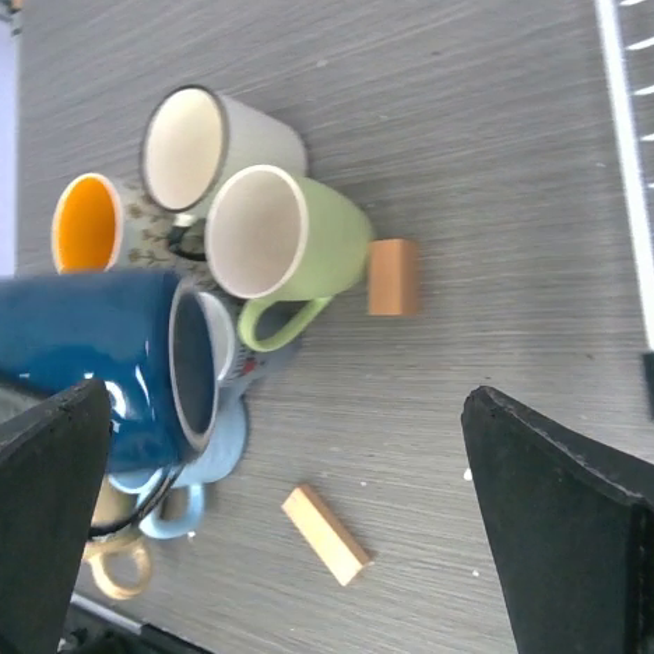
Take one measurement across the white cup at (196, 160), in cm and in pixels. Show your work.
Physical size ≈ 10.2 cm
Edges: (148, 193), (265, 114)
Apparent size = √((265 − 148)² + (193 − 114)²) = 141 px
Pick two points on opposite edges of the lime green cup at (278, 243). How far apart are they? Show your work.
Physical size ≈ 9.2 cm
Edges: (226, 290), (335, 192)
Apparent size = √((335 − 226)² + (290 − 192)²) = 147 px
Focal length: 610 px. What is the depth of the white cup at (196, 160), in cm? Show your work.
Depth = focal length × physical size / apparent size = 610 × 10.2 / 141 = 44.1 cm
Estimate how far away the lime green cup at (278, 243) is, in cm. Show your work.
Depth = focal length × physical size / apparent size = 610 × 9.2 / 147 = 38.2 cm
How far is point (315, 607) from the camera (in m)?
0.461
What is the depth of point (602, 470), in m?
0.089
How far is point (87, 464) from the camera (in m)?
0.132
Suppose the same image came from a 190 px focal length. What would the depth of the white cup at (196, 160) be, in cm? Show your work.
Depth = focal length × physical size / apparent size = 190 × 10.2 / 141 = 13.7 cm
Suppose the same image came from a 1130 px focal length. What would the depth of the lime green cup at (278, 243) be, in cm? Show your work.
Depth = focal length × physical size / apparent size = 1130 × 9.2 / 147 = 70.7 cm
